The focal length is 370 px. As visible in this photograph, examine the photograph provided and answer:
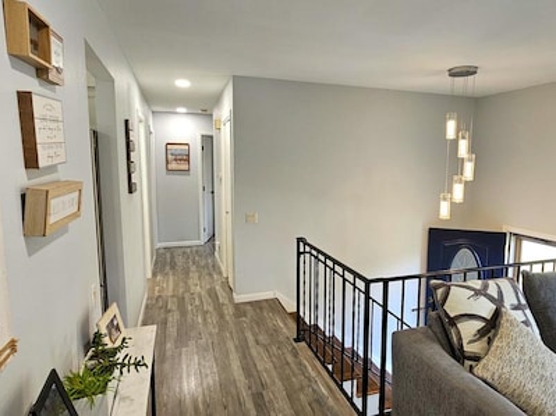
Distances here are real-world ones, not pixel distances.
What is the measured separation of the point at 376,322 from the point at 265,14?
3668mm

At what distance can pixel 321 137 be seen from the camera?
4.12 metres

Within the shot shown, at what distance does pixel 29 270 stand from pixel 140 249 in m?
2.87

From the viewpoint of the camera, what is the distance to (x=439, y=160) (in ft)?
15.0

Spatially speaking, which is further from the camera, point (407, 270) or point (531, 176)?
point (407, 270)

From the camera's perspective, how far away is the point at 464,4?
6.37 feet

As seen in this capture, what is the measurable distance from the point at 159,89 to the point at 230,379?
3453mm

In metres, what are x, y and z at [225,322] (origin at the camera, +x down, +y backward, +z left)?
(1.10, -3.61, 0.49)

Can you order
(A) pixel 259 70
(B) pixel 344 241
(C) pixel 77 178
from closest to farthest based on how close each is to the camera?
1. (C) pixel 77 178
2. (A) pixel 259 70
3. (B) pixel 344 241

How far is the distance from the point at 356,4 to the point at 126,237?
224 cm

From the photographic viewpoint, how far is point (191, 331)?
135 inches

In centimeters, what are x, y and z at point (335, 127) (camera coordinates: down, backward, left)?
(-92, -415, -66)

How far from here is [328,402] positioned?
7.70 ft

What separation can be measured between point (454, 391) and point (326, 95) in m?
3.35

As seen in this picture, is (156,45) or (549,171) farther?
(549,171)

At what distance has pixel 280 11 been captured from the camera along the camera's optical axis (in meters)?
2.15

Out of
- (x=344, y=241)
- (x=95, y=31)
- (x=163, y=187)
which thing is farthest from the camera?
(x=163, y=187)

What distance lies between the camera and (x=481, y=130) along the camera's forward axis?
4594mm

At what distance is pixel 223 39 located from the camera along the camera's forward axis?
2.69 m

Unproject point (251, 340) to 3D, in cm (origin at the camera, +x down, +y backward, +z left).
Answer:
(114, -323, 21)

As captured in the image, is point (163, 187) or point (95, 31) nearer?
point (95, 31)

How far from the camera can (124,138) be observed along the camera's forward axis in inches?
112

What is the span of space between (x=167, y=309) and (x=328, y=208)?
204 centimetres
